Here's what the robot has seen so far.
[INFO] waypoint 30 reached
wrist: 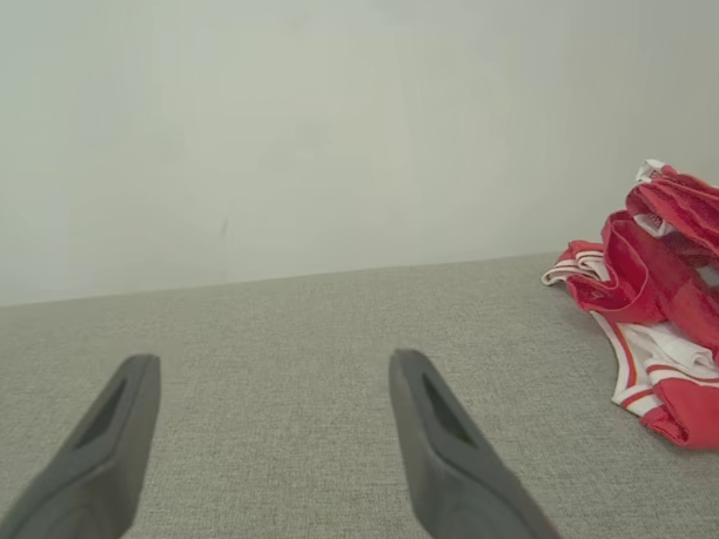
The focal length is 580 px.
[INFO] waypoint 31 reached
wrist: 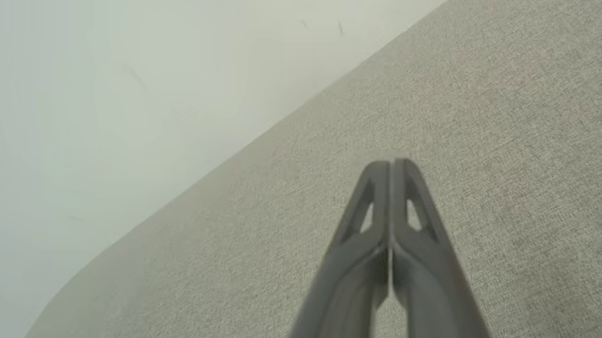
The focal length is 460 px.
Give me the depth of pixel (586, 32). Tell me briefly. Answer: Depth: 22 centimetres.
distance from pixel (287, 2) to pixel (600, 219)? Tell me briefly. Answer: Looks like 53 centimetres.
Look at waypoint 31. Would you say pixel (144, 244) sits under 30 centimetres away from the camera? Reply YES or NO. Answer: NO.
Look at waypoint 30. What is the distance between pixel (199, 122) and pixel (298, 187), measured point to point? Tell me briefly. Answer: Roughly 12 centimetres in a straight line.
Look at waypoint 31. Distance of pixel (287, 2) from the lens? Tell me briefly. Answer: 61 centimetres or so.
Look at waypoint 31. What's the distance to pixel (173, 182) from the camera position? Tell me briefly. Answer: Close to 81 centimetres.
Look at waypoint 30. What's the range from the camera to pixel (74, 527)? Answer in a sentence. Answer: It's 7 centimetres away.
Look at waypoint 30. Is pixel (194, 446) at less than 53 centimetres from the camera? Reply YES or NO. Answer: YES.
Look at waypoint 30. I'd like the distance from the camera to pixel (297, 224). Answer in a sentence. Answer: It's about 63 centimetres away.
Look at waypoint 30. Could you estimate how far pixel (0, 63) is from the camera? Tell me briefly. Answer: 57 centimetres, roughly.
